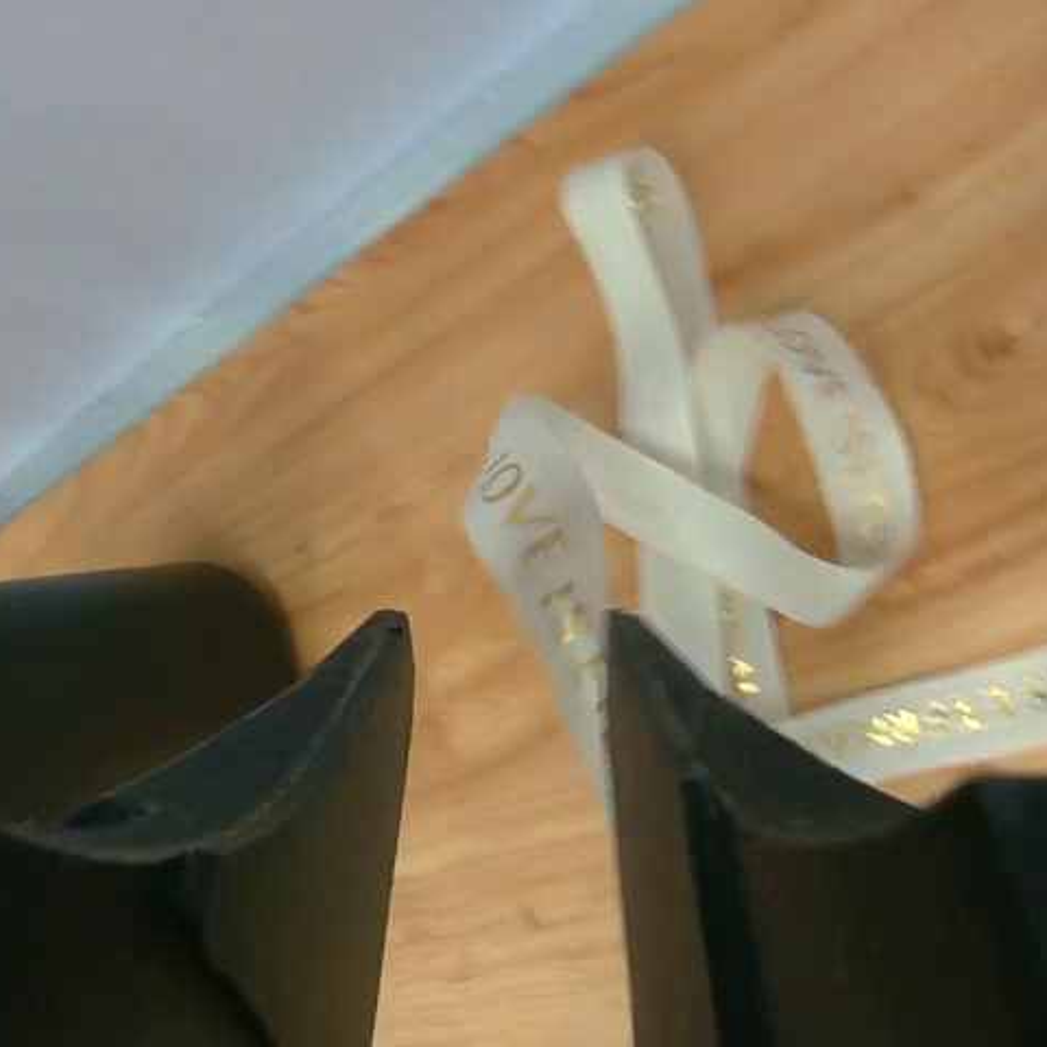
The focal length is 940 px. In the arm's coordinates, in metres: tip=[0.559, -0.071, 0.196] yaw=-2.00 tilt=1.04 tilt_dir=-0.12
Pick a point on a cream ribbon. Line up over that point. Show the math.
Cream ribbon: at (681, 524)
Where the gripper would land: (746, 614)
Offset right in the picture ≈ -0.019 m
Offset up in the picture ≈ 0.029 m
Picture right, in the arm's axes = (cos(yaw), sin(yaw)) = (cos(-2.00), sin(-2.00)) = (-0.416, -0.909)
Picture up, in the arm's axes = (-sin(yaw), cos(yaw)) = (0.909, -0.416)
Move = offset right * picture right + offset up * picture up = -0.019 * (-0.416, -0.909) + 0.029 * (0.909, -0.416) = (0.034, 0.005) m
Target = tip + move = (0.559, -0.071) + (0.034, 0.005) = (0.593, -0.066) m
Distance to move = sqrt(0.034^2 + 0.005^2) = 0.034 m
Lined up before moving (within 0.02 m)? 0.034 >= 0.02, so no
